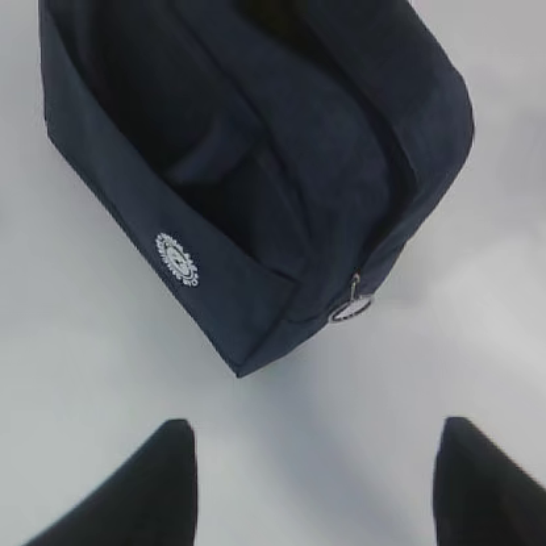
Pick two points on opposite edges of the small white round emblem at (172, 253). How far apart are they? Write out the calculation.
Physical size ≈ 3.1 cm
Endpoints: (158, 236), (197, 284)
Size in pixels = √((197 − 158)² + (284 − 236)²) = 62 px
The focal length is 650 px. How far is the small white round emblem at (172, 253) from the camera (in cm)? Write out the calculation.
Distance from the camera = focal length × physical size / size in pixels = 650 × 3.1 / 62 = 32.5 cm
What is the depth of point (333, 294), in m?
0.305
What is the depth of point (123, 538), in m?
0.079
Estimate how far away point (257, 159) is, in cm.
25.0
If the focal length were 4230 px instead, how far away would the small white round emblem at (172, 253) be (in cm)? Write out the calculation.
Distance from the camera = focal length × physical size / size in pixels = 4230 × 3.1 / 62 = 211.5 cm
